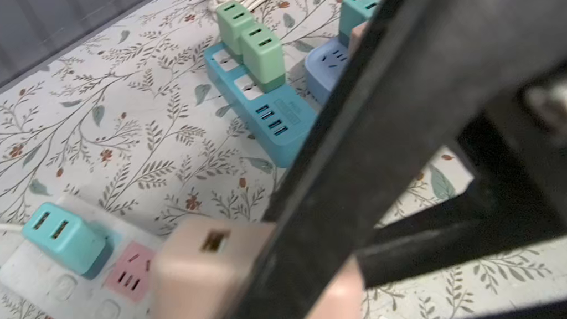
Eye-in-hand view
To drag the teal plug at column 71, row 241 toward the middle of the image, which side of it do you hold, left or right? Right
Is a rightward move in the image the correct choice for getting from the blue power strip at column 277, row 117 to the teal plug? No
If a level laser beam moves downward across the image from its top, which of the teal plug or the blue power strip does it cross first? The blue power strip
